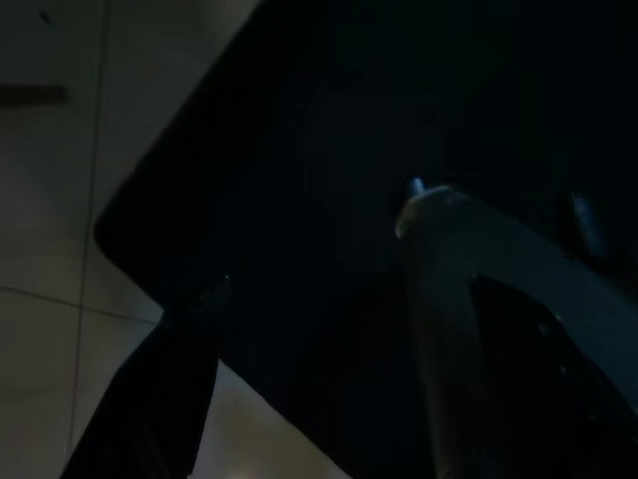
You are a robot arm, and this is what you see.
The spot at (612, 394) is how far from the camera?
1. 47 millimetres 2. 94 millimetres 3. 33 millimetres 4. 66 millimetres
4
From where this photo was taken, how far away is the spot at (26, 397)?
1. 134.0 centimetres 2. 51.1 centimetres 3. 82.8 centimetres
3
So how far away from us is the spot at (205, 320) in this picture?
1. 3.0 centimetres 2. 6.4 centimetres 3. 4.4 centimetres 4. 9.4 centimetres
4
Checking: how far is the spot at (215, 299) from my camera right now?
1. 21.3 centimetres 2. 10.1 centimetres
2
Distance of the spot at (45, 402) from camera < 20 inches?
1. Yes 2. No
2
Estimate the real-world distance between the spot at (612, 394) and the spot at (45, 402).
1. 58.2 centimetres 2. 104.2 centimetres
2
